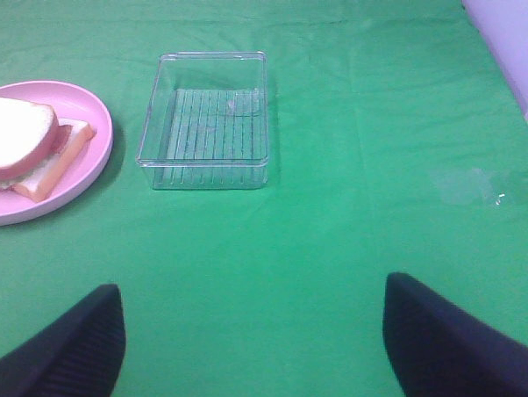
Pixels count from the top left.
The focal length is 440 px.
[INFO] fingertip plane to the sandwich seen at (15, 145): 340 mm.
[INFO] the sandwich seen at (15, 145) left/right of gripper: Left.
